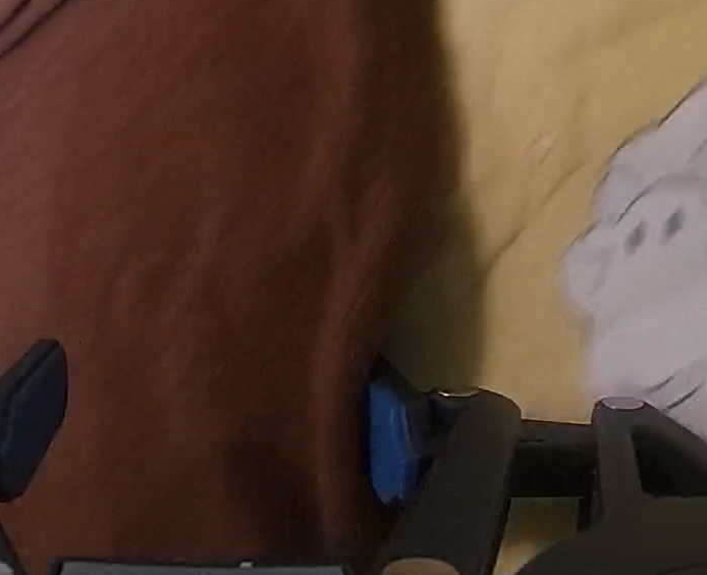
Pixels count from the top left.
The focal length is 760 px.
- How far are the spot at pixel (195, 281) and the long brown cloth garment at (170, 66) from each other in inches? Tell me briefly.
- Somewhere around 3.3 inches.
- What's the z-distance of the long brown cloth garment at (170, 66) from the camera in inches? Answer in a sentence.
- It's roughly 9.3 inches from the lens.
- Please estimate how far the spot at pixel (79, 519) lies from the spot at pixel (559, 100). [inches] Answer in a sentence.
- The distance is about 6.0 inches.
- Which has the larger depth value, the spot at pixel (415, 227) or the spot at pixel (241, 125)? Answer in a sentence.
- The spot at pixel (241, 125) is farther.
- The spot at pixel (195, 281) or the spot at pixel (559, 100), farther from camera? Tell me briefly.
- Farther: the spot at pixel (195, 281)
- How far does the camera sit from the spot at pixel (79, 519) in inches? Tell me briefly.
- Somewhere near 7.2 inches.
